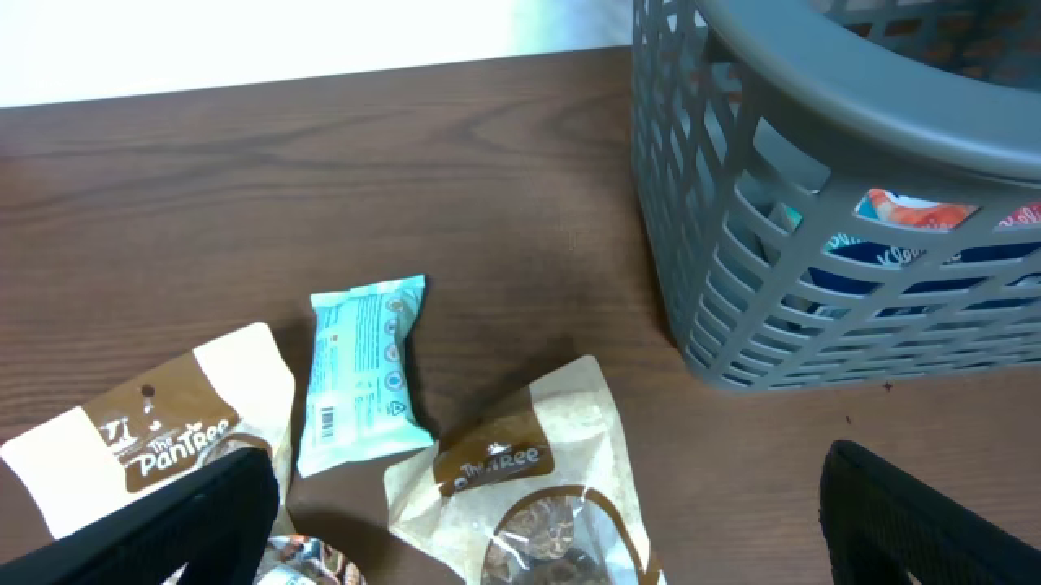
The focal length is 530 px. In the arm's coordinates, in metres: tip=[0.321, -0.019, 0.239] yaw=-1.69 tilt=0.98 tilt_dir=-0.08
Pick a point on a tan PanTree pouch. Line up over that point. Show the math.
Tan PanTree pouch: pixel (514, 504)
Where the gripper would land: (541, 558)
Offset right in the picture ≈ -0.014 m
Offset up in the picture ≈ 0.026 m
Picture right, in the arm's axes = (cos(yaw), sin(yaw)) = (cos(-1.69), sin(-1.69)) = (-0.119, -0.993)
Picture up, in the arm's axes = (-sin(yaw), cos(yaw)) = (0.993, -0.119)
Move = offset right × picture right + offset up × picture up = -0.014 × (-0.119, -0.993) + 0.026 × (0.993, -0.119) = (0.027, 0.011) m
Target = tip + move = (0.321, -0.019) + (0.027, 0.011) = (0.348, -0.008) m
Length of the move = √(0.027² + 0.011²) = 0.029 m
Lined up to begin with (within 0.02 m)? 0.029 ≥ 0.02, so no
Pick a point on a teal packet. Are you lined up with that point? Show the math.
Teal packet: pixel (363, 428)
Where the gripper would land: (541, 558)
Offset right in the picture ≈ -0.109 m
Offset up in the picture ≈ 0.073 m
Picture right, in the arm's axes = (cos(yaw), sin(yaw)) = (cos(-1.69), sin(-1.69)) = (-0.119, -0.993)
Picture up, in the arm's axes = (-sin(yaw), cos(yaw)) = (0.993, -0.119)
Move = offset right × picture right + offset up × picture up = -0.109 × (-0.119, -0.993) + 0.073 × (0.993, -0.119) = (0.085, 0.100) m
Target = tip + move = (0.321, -0.019) + (0.085, 0.100) = (0.406, 0.081) m
Length of the move = √(0.085² + 0.100²) = 0.131 m
Lined up (within 0.02 m)? 0.131 ≥ 0.02, so no
